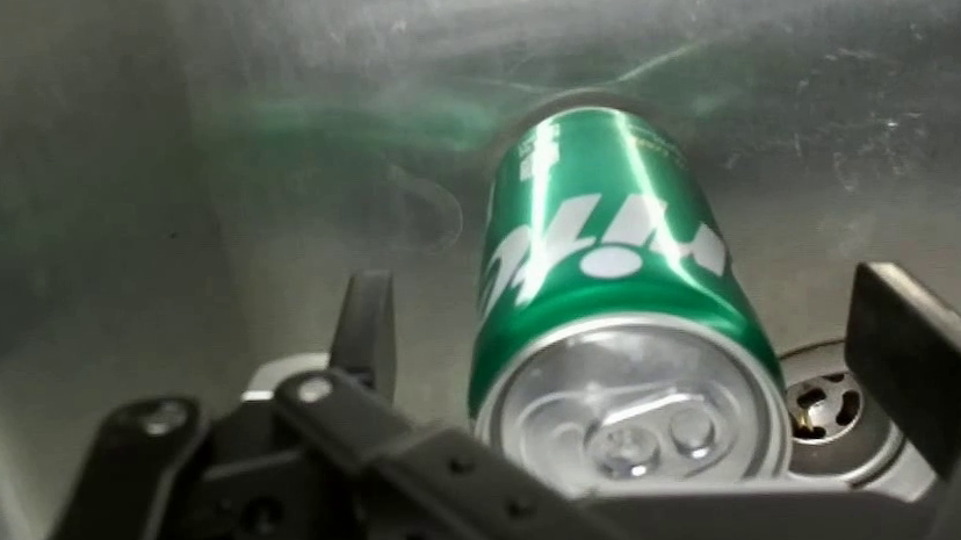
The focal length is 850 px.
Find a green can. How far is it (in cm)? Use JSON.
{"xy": [626, 394], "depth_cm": 14.3}
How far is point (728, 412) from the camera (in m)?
0.14
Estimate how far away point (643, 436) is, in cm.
14.4
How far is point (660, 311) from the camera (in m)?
0.14
